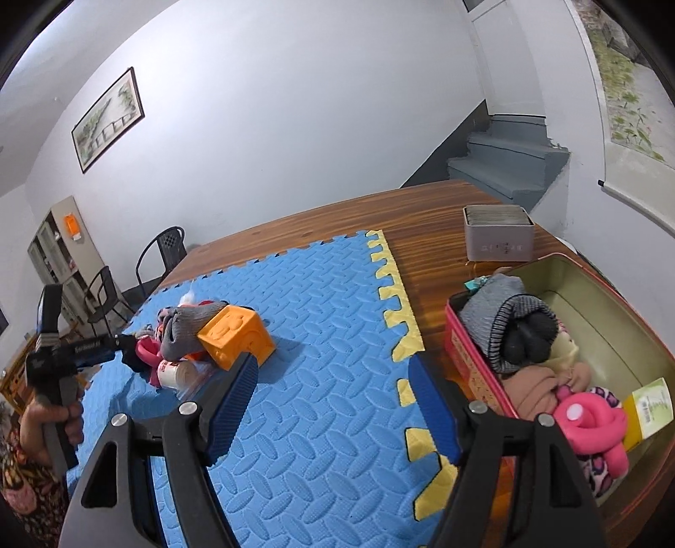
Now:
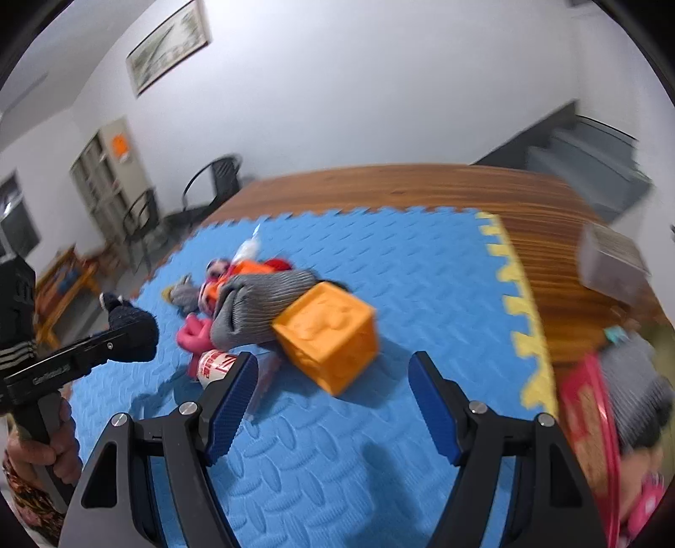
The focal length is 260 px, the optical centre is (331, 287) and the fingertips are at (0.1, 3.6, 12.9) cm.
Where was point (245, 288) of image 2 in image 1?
[177, 313]
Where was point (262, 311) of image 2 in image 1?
[189, 327]
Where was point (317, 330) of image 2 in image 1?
[223, 332]
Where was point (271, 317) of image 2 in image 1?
[196, 331]
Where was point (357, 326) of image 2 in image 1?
[246, 324]
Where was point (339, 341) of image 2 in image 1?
[234, 335]
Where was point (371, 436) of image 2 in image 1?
[272, 401]
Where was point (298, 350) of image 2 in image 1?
[215, 349]
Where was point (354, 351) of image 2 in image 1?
[250, 343]
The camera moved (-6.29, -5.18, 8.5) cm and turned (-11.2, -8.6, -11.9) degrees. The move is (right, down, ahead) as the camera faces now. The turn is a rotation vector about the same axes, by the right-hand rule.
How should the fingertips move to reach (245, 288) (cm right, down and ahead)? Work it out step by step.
In image 1: (177, 313)
Lens distortion: large, but it has little effect on this depth
Without the rotation = (177, 313) rotated by (11.2, 8.6, 11.9) degrees = (228, 236)
Shift in y = 236 - 288 = -52 px
Pixels from centre = 236 - 287 = -51 px
Depth = (focal length * move down - pixels from centre * move ahead) / shift = (260 * (-5.18) - (-51) * 8.5) / (-52) = (-1346.8 - (-433.5)) / (-52) = -913.3 / (-52) = 17.6 cm
Right of the camera: about -6.0 cm
Down from the camera: about 0.0 cm
Offset = (right, down, depth) - fingertips = (-6.0, 0.0, 17.6) - (0.1, 3.6, 12.9) = (-6.1, -3.6, 4.7) cm
Would the fingertips close on that exact spot? no
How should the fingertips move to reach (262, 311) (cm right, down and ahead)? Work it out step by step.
In image 1: (189, 327)
Lens distortion: large, but it has little effect on this depth
Without the rotation = (189, 327) rotated by (11.2, 8.6, 11.9) degrees = (236, 251)
Shift in y = 251 - 311 = -60 px
Pixels from centre = 251 - 287 = -36 px
Depth = (focal length * move down - pixels from centre * move ahead) / shift = (260 * (-5.18) - (-36) * 8.5) / (-60) = (-1346.8 - (-306)) / (-60) = -1040.8 / (-60) = 17.3 cm
Right of the camera = (x - centre x) * depth / focal length = (262 - 331) * 17.3 / 260 = -4.6 cm
Down from the camera = (y - centre y) * depth / focal length = (311 - 287) * 17.3 / 260 = 1.6 cm
Offset = (right, down, depth) - fingertips = (-4.6, 1.6, 17.3) - (0.1, 3.6, 12.9) = (-4.7, -2.0, 4.4) cm
Would the fingertips close on that exact spot? no
